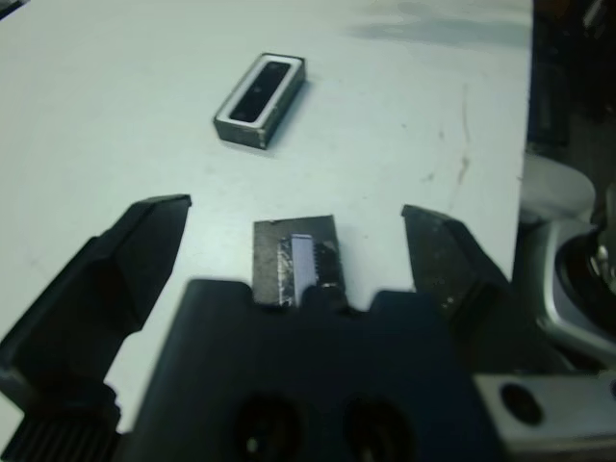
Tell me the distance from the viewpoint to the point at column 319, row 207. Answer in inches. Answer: 8.6 in from the camera.
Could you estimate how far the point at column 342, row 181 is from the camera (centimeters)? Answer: About 22.8 cm from the camera.
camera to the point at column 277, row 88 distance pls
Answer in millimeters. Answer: 259 mm from the camera.
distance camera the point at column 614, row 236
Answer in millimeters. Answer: Maybe 210 mm.
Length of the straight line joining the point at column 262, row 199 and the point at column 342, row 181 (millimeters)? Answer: roughly 66 mm
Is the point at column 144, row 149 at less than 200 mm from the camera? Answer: no
